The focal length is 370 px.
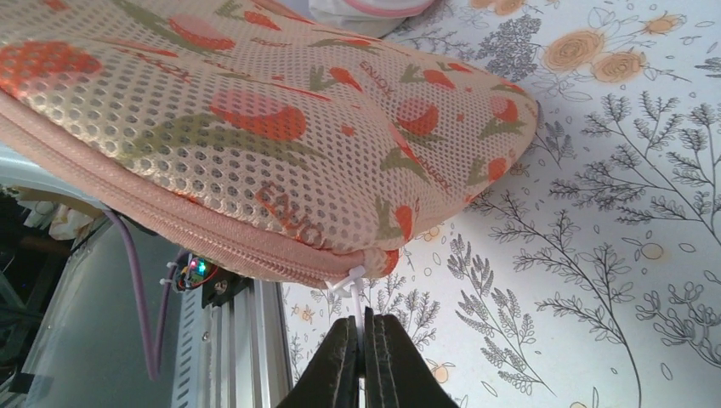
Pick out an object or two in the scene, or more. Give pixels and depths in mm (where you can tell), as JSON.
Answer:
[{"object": "laundry bag", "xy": [256, 127], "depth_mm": 96}, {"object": "thin white tie", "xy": [350, 283]}]

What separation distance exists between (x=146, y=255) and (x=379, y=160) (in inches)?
22.27

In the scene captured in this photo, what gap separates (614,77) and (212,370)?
40.5 centimetres

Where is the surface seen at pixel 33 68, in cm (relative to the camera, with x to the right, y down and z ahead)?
(-7.0, -3.0, 7.7)

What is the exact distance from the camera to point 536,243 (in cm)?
22.5

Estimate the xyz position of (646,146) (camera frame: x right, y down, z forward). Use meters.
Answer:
(0.169, -0.036, 0.214)

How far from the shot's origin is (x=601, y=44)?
0.268m

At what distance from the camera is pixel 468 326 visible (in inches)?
8.85

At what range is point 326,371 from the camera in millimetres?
65

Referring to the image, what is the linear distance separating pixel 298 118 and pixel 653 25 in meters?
0.281

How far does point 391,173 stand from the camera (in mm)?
117

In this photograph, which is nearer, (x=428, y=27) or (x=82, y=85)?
(x=82, y=85)

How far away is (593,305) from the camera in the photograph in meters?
0.191

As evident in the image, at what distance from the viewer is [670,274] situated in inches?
7.02

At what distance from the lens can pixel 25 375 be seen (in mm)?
603

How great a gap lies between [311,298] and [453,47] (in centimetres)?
28.5

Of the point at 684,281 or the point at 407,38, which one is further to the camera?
the point at 407,38
